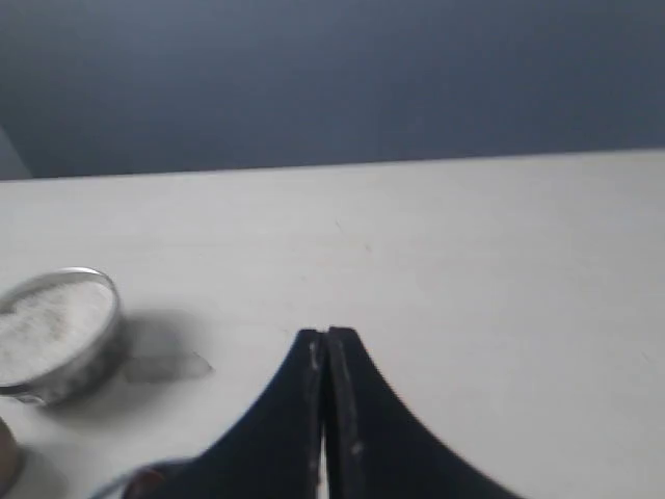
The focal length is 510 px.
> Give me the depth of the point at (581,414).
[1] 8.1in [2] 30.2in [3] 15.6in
[3]
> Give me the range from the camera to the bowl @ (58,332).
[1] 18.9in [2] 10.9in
[1]
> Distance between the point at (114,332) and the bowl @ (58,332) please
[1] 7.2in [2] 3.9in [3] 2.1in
[3]
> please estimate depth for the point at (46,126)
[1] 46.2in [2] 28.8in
[1]
